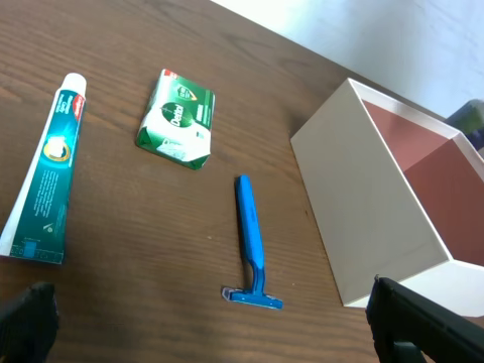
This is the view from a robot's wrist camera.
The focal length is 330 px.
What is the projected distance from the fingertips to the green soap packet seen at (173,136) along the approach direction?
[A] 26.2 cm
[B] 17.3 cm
[B]
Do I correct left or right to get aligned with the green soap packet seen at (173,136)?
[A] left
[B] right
[A]
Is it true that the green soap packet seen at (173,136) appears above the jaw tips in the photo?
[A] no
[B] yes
[B]
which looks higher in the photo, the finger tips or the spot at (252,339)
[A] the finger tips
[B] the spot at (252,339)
[A]
